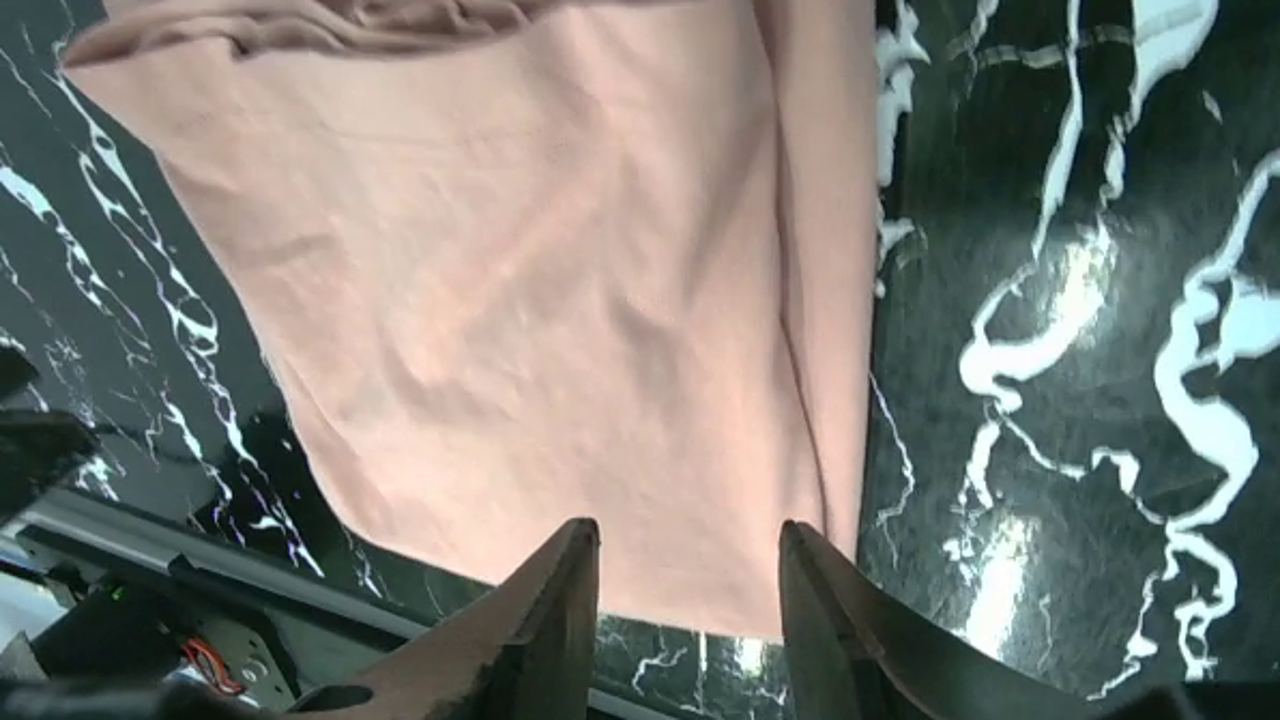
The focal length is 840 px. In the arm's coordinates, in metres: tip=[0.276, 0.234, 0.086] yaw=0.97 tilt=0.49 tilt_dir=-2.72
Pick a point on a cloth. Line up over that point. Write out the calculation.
Cloth: at (518, 168)
Going straight down, the gripper lands at: (810, 356)
Error right in the picture ≈ -0.054 m
Error up in the picture ≈ 0.048 m
Picture right, in the arm's axes = (cos(yaw), sin(yaw)) = (cos(0.97), sin(0.97)) = (0.565, 0.825)
Picture up, in the arm's axes = (-sin(yaw), cos(yaw)) = (-0.825, 0.565)
Move = error right × picture right + error up × picture up = -0.054 × (0.565, 0.825) + 0.048 × (-0.825, 0.565) = (-0.070, -0.017) m
Goal = tip + move = (0.276, 0.234) + (-0.070, -0.017) = (0.206, 0.217) m
Distance to move = √((-0.070)² + (-0.017)²) = 0.072 m
Lined up before moving (within 0.02 m)? 0.072 ≥ 0.02, so no
